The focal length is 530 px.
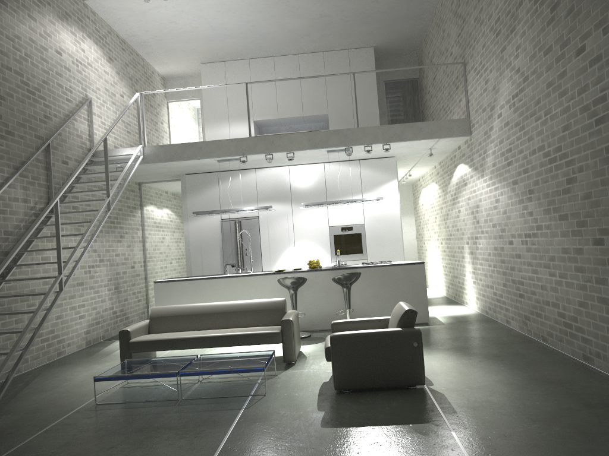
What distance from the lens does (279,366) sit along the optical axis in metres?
6.11

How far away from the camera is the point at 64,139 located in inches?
327

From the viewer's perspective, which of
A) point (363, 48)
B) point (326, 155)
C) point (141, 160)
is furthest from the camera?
point (363, 48)

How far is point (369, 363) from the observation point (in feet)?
15.7

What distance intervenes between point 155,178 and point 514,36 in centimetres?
732

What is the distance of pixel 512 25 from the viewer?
6489 millimetres

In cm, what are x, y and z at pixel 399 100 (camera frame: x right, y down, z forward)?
(240, -324, 1335)

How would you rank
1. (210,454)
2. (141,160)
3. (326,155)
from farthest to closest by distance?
(326,155), (141,160), (210,454)

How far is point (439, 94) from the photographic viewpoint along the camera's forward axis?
1105cm

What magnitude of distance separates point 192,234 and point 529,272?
6423 mm

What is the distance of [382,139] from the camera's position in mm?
8859

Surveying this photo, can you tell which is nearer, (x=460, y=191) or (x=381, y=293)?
(x=381, y=293)

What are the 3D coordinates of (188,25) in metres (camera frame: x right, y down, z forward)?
(-2.34, -4.10, 10.67)

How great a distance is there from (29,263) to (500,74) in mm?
6824

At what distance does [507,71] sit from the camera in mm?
6787

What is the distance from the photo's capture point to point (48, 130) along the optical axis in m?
7.84

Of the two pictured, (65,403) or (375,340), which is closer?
(375,340)

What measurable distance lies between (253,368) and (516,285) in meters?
4.00

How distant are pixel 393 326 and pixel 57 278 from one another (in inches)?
153

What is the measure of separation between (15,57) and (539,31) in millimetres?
6617

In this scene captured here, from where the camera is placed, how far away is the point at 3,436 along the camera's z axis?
4285 mm

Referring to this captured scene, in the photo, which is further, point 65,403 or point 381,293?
point 381,293

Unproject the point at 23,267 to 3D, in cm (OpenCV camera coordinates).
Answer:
(-371, 52, 697)
